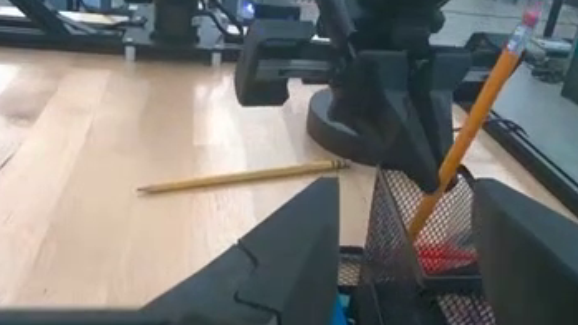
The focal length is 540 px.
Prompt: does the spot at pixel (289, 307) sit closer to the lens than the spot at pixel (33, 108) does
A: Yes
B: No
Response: A

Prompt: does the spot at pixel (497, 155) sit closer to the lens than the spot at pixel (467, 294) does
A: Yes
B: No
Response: B

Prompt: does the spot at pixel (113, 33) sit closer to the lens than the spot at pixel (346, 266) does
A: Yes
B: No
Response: B

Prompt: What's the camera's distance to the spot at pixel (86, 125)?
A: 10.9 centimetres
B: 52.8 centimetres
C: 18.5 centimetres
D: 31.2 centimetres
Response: B

